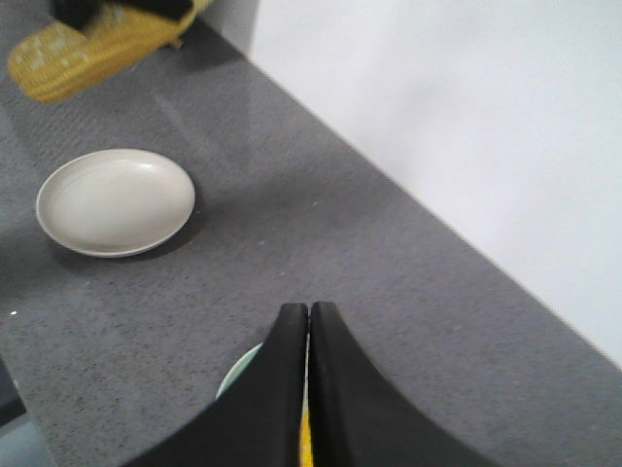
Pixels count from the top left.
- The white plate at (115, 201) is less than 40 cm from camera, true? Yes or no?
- no
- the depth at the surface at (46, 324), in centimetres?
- approx. 53.0 cm
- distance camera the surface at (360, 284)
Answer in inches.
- approx. 25.3 in
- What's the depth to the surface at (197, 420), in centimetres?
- approx. 6.9 cm
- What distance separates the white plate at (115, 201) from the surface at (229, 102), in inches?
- approx. 12.4 in
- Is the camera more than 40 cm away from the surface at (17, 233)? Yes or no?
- yes
